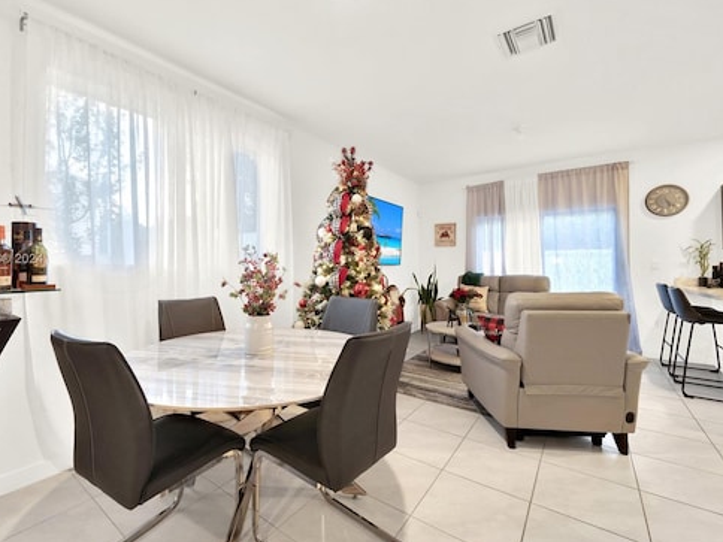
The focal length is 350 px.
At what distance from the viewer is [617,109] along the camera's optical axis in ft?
11.4

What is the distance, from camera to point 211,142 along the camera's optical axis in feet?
8.65

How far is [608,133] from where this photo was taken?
13.6 ft

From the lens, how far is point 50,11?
1.74 m

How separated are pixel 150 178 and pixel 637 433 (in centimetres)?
381

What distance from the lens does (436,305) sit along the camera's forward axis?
501 cm

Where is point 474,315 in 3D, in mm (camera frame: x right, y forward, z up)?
(1412, 4669, -563)

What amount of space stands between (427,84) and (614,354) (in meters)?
2.31

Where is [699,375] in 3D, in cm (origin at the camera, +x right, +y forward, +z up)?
(349, 403, -108)

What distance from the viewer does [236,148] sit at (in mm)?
2857

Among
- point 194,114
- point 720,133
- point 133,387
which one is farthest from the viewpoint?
point 720,133

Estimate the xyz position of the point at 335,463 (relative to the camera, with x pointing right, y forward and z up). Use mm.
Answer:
(-98, 1180, -641)

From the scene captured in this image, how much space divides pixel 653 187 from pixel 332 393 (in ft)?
17.8

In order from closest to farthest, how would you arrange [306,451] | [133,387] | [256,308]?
[133,387], [306,451], [256,308]

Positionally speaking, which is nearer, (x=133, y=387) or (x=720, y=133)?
(x=133, y=387)

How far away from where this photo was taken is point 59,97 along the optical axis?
1807 mm

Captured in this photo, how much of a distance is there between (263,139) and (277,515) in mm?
2850

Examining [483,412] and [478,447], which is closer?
[478,447]

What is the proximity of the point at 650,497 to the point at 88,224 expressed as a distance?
337 cm

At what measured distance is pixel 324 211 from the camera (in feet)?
13.7

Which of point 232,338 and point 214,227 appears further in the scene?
point 214,227

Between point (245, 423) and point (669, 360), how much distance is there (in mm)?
4468

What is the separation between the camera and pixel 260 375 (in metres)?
1.44
